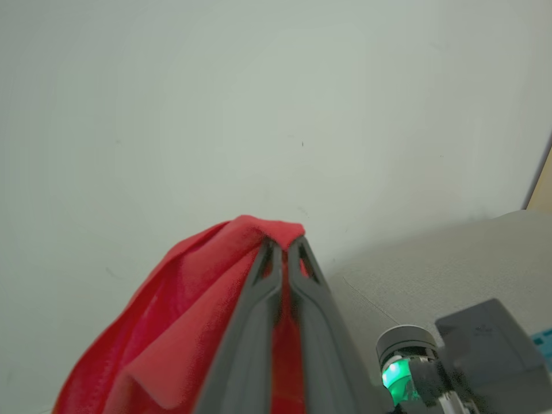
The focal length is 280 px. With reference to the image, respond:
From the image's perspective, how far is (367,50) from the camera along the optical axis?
0.630 meters

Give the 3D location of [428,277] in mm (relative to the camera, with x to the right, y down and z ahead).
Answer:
(336, 155, 603)

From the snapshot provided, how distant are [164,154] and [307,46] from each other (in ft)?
1.147

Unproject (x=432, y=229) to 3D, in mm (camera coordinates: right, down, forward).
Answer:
(580, 84, 1024)

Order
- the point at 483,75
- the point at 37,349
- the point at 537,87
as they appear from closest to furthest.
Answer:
the point at 37,349 < the point at 483,75 < the point at 537,87

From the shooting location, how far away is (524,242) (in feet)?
2.487

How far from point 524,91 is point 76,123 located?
56.04 inches

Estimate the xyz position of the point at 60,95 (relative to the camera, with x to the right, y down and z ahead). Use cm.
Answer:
(-31.2, -16.2, 40.3)

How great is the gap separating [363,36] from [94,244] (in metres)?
0.681

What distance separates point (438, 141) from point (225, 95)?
2.256ft

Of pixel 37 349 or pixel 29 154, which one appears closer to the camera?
pixel 29 154

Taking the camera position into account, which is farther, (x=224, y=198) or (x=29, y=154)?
(x=224, y=198)

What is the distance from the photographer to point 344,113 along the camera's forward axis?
660 millimetres

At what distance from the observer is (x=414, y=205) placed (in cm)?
92.1

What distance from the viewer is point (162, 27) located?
1.437 ft

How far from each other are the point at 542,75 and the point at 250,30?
125.6 centimetres

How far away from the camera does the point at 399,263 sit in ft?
2.198

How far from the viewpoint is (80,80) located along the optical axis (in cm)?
40.9

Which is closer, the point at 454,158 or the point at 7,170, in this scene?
the point at 7,170

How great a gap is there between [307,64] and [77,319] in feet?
2.193

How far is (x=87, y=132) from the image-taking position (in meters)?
0.433

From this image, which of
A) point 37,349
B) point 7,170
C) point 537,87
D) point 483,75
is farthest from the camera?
point 537,87

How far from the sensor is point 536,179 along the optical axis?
1.377 m
